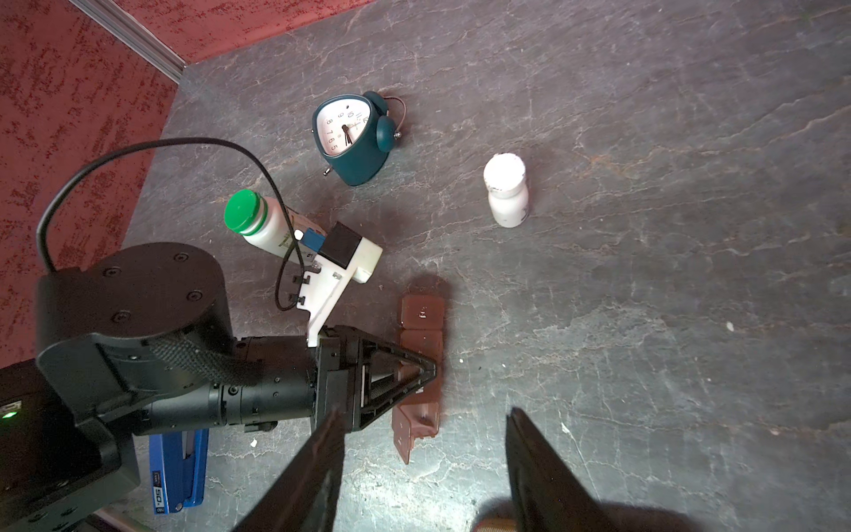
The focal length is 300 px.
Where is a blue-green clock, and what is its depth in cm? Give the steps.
Location: (356, 134)
Endpoints: (320, 152), (393, 120)
Size in the image = √((393 - 320)² + (152 - 120)²) = 80 px
Actual size ≈ 9.0 cm
Depth = focal length × actual size / size in the image = 300 × 9.0 / 80 = 33.8 cm
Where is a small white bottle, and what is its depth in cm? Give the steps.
Location: (503, 169)
Endpoints: (488, 193), (527, 187)
Size in the image = √((527 - 488)² + (193 - 187)²) = 39 px
Actual size ≈ 3.1 cm
Depth = focal length × actual size / size in the image = 300 × 3.1 / 39 = 23.8 cm
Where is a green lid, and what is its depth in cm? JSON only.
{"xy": [243, 205], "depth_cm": 28.1}
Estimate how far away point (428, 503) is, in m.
0.26
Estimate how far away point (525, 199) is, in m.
0.26
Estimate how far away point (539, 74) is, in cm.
32.9
